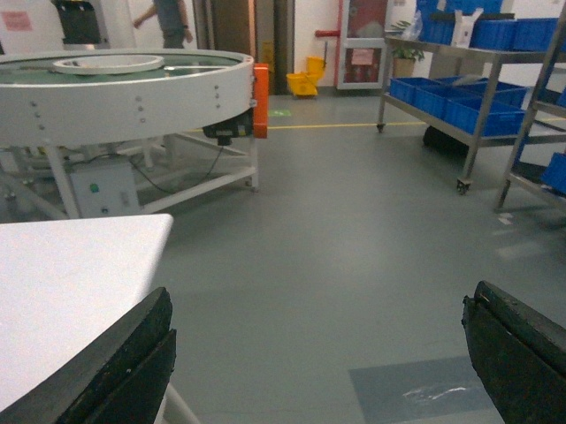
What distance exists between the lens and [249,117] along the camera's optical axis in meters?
2.057

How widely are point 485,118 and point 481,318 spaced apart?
2468 millimetres

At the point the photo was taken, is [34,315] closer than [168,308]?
No

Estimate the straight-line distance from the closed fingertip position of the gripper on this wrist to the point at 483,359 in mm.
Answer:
45

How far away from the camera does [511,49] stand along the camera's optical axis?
2331 millimetres

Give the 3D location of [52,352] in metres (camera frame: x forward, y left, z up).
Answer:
(0.390, 0.261, -0.146)

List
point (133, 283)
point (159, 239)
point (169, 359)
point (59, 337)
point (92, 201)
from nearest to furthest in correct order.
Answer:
point (169, 359) < point (59, 337) < point (133, 283) < point (159, 239) < point (92, 201)

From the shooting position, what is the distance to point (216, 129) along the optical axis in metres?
2.065

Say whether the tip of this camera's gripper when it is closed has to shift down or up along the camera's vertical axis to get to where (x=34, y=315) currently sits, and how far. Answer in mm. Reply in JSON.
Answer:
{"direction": "down", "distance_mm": 96}

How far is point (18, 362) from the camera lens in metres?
0.380

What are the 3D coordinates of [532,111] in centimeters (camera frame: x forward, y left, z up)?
(191.7, -130.0, 58.5)

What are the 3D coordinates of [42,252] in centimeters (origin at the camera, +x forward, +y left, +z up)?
(55.4, 38.8, -5.1)

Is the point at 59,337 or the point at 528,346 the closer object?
the point at 528,346

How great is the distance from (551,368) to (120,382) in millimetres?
89

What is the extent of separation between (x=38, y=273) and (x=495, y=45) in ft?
9.299

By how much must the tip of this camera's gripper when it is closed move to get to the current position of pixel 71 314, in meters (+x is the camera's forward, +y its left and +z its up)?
(0.339, 0.280, -0.095)

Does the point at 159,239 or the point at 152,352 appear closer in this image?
the point at 152,352

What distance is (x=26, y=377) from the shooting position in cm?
36.3

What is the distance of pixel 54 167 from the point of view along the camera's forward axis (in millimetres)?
1457

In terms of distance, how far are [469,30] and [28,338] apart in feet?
9.778

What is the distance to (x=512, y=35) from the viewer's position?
2299 mm

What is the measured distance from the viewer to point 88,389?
0.065 meters

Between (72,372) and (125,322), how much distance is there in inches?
0.61

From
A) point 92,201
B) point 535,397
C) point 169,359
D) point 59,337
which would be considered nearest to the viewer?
point 535,397

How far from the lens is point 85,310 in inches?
17.52

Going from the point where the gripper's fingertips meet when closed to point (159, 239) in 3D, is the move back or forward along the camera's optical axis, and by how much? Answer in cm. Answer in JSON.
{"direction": "forward", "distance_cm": 48.1}
